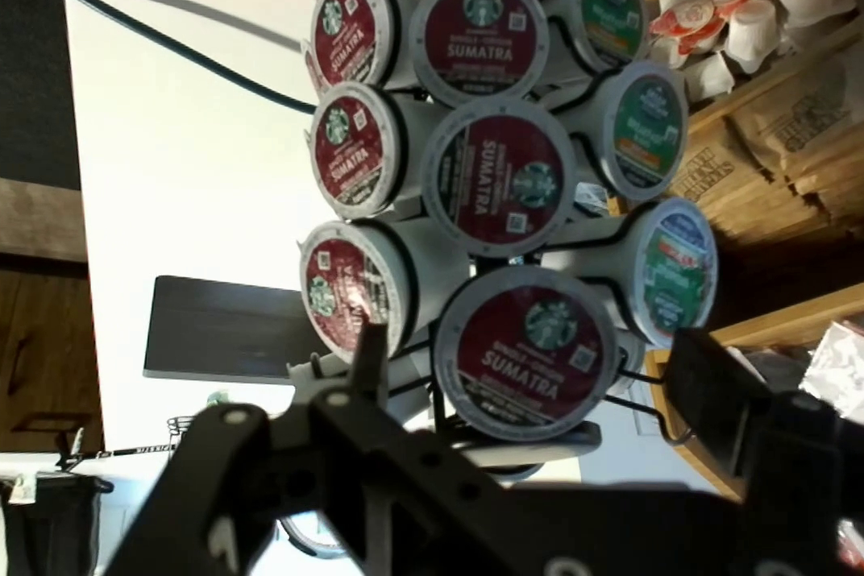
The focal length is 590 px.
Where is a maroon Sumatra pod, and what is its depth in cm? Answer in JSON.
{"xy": [522, 362], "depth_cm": 16.0}
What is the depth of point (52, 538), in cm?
253.3
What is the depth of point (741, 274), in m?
0.434
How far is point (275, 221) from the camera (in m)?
0.701
